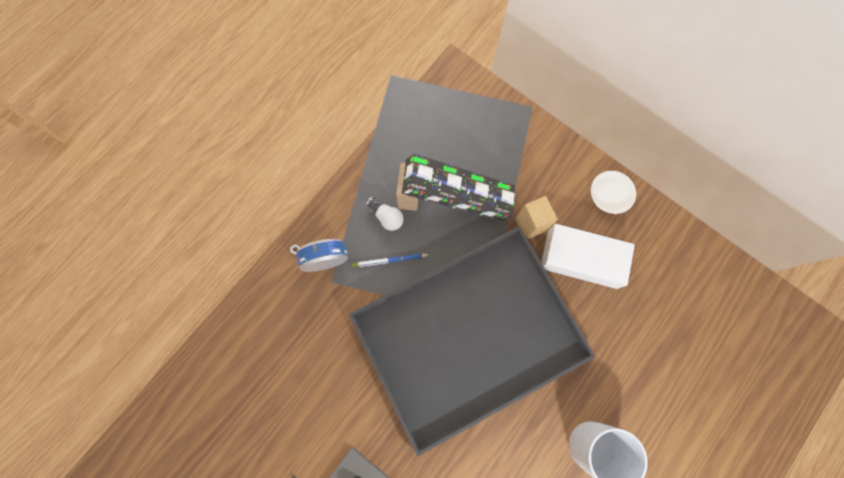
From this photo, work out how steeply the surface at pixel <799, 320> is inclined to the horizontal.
0 deg
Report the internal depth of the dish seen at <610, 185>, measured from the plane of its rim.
1.5 centimetres
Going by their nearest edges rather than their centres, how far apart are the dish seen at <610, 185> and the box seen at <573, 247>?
5.7 centimetres
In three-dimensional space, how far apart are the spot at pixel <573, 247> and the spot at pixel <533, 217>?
9.8 centimetres
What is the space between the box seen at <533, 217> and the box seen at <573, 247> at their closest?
0.6 centimetres
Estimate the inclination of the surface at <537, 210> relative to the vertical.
90 deg
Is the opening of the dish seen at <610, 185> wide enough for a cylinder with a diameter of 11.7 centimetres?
nope
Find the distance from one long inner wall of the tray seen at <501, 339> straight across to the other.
24.7 centimetres
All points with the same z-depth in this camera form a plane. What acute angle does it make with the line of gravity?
77 deg
